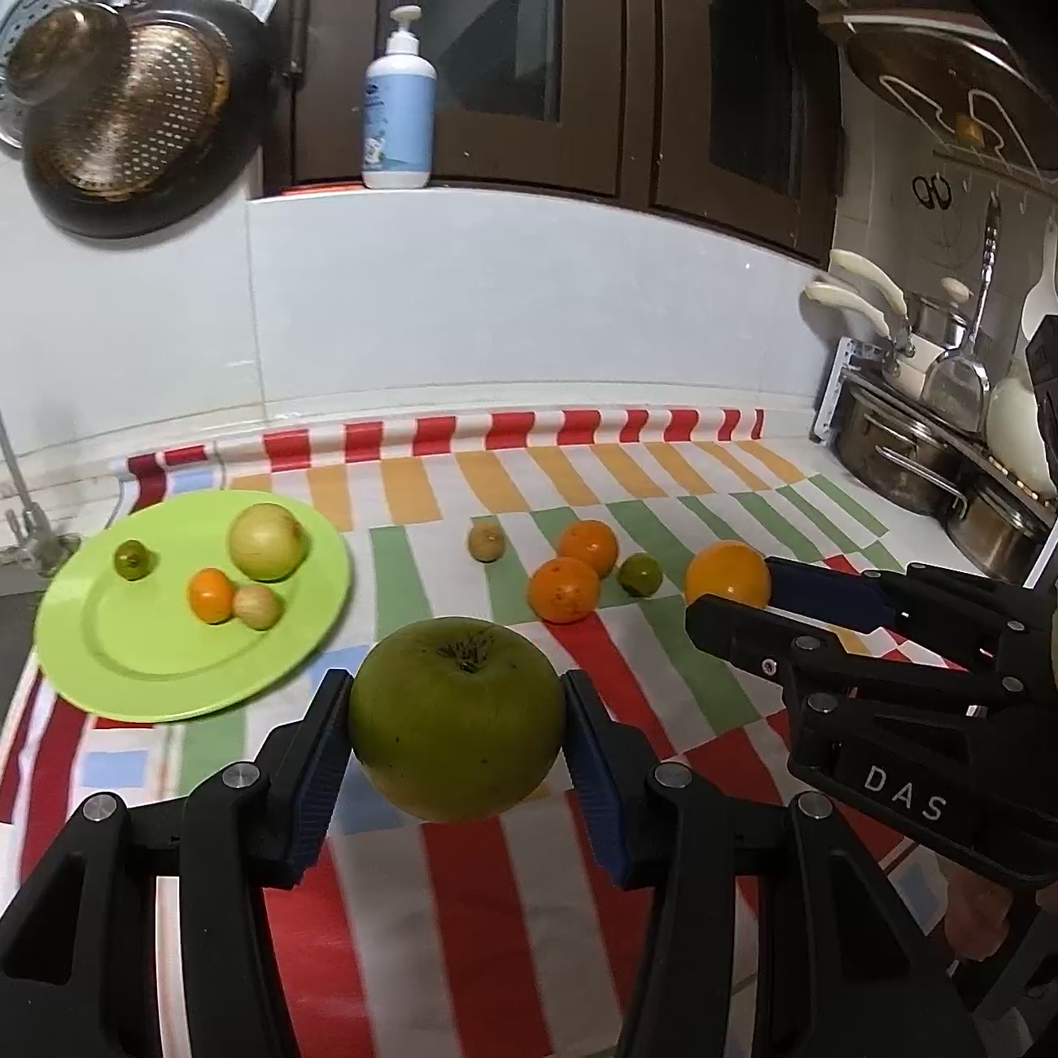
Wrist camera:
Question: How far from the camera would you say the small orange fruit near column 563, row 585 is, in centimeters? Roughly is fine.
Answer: 28 cm

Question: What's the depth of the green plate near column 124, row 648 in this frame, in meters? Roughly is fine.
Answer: 0.25 m

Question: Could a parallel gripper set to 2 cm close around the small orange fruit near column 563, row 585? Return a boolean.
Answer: false

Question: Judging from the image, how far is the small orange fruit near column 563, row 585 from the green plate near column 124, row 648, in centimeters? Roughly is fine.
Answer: 27 cm

